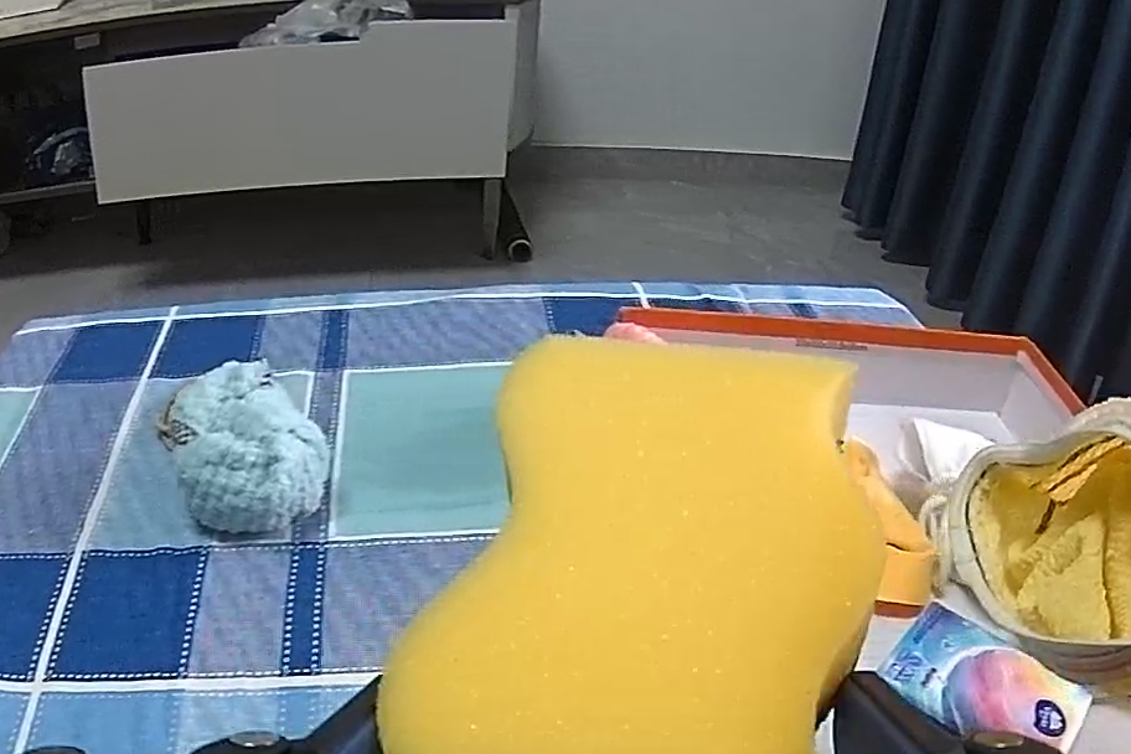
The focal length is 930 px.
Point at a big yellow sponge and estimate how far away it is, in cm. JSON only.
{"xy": [645, 592], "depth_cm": 13.0}
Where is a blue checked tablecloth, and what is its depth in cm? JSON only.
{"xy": [112, 579], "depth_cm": 31.4}
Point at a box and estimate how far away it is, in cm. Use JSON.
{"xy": [1005, 362], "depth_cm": 45.5}
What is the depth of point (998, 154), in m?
1.237
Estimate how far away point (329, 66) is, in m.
1.038
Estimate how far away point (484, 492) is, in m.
0.379
